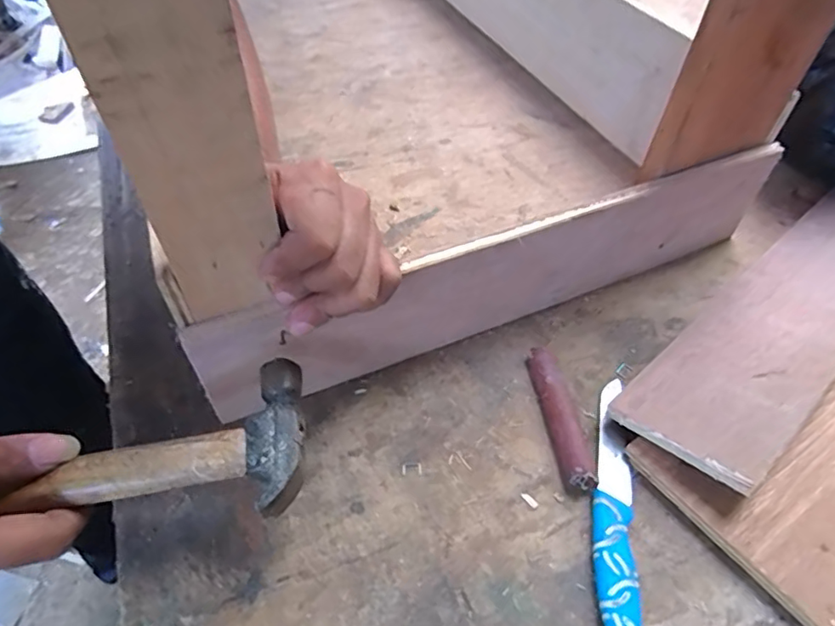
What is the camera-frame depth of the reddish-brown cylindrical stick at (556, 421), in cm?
36.2
